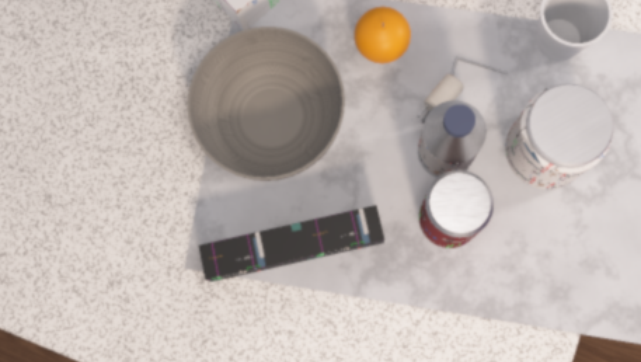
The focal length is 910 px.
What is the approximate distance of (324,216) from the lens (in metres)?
0.97

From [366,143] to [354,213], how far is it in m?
0.10

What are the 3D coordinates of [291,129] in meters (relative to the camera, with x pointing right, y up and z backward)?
(-0.033, 0.058, -1.029)

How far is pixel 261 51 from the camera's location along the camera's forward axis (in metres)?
1.02

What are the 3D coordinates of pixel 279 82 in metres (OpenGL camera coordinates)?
(-0.047, 0.113, -1.036)

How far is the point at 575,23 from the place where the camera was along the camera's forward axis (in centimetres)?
102.7

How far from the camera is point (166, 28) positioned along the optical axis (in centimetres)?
106.3

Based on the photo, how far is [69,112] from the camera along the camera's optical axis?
1051mm

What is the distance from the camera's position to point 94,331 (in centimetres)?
100.8

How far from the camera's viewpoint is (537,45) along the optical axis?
1029 mm

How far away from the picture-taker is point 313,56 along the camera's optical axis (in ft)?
3.28

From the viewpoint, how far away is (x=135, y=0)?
42.13 inches

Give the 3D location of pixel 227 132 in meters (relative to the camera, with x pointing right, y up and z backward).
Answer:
(-0.104, 0.054, -1.023)
